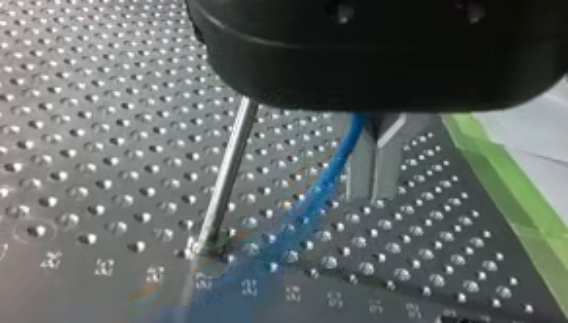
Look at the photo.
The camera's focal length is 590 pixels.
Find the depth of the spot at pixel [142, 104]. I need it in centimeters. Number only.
36.8
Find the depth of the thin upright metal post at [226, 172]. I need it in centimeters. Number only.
25.3
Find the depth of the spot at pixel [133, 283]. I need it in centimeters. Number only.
24.4
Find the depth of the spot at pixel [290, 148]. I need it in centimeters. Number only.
37.2
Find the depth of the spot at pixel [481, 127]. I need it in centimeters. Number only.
50.2
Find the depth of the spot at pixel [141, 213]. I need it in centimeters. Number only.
28.1
